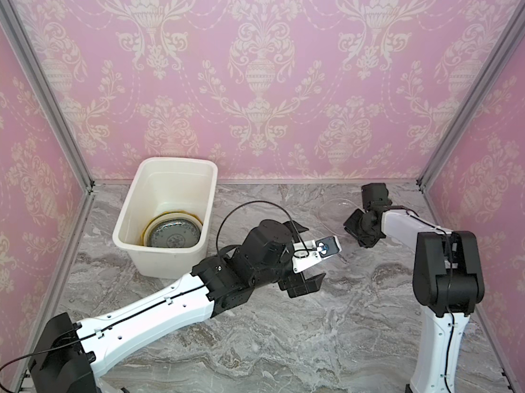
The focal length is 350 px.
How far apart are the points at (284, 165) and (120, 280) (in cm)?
65.1
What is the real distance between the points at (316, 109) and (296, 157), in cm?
19.3
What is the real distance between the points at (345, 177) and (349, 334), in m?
0.59
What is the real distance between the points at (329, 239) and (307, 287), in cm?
12.0
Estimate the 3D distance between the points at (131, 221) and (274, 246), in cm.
54.0
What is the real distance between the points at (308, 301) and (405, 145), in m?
0.62
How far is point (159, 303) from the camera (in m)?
0.48
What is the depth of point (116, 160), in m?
1.20
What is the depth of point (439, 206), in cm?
120.3
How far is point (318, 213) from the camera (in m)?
1.14
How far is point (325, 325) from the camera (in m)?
0.91
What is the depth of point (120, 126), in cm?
110.1
